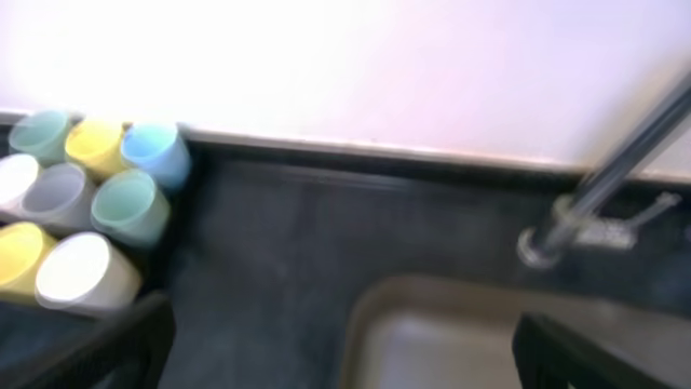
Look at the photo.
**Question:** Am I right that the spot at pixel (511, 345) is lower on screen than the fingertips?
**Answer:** Yes

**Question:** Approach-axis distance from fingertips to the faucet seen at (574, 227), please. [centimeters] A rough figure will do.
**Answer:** 23 centimeters

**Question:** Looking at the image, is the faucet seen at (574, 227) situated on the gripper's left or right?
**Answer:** Right

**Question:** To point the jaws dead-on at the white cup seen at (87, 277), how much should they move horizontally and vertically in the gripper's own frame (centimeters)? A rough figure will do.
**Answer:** 27 centimeters left; 18 centimeters down

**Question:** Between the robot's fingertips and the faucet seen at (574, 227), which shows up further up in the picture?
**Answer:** The faucet seen at (574, 227)

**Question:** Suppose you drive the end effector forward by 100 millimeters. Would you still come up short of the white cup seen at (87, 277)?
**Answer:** Yes

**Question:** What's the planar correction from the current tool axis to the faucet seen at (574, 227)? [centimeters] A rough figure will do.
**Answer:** 23 centimeters right; 12 centimeters down

